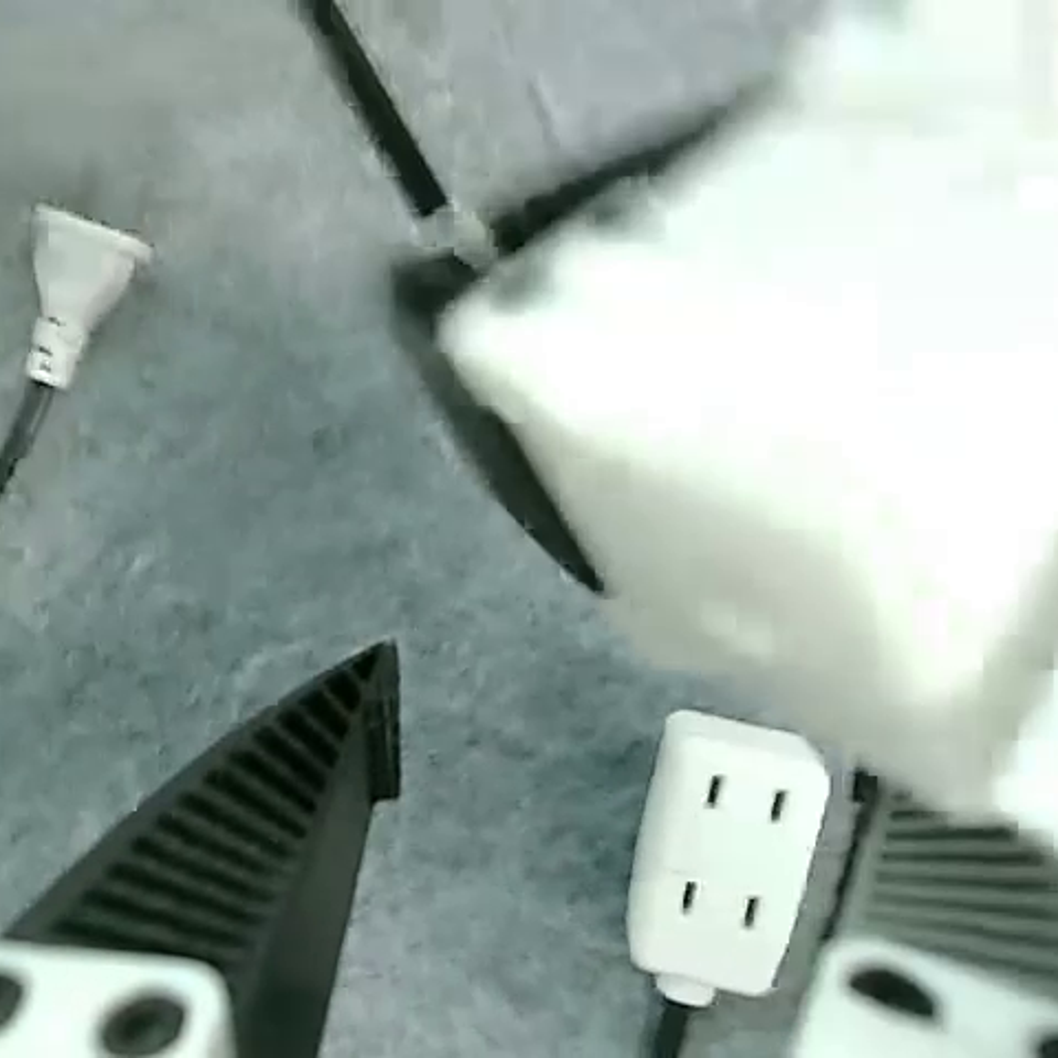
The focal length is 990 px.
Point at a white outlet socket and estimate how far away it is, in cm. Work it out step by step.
Pixel: (726, 849)
Opposite edges: (690, 1001), (754, 728)
Size in pixels = √((754 - 690)² + (1001 - 728)²) = 280 px
Real size ≈ 5.4 cm
Distance from the camera = focal length · real size / size in pixels = 990 · 5.4 / 280 = 19.1 cm
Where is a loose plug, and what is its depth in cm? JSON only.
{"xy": [80, 276], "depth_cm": 22.1}
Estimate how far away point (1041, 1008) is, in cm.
7.0
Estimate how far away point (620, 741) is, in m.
0.206
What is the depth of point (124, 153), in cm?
23.1
